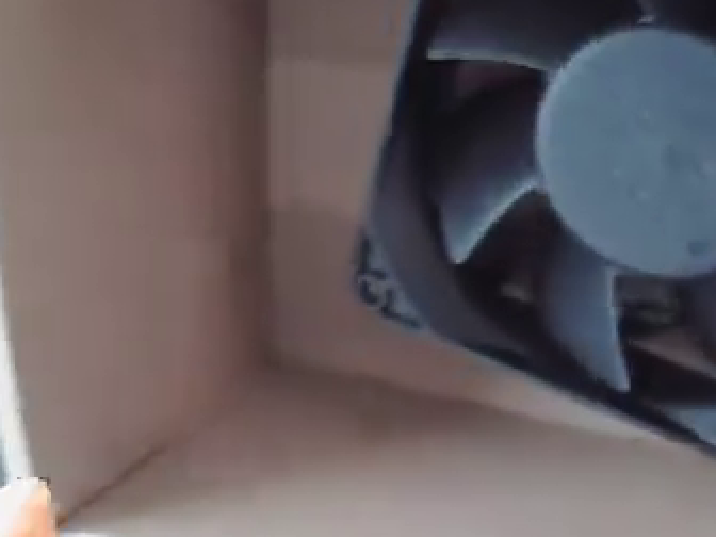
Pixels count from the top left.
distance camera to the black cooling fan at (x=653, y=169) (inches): 7
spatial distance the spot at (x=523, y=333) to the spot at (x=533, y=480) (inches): 1
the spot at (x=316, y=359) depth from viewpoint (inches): 11
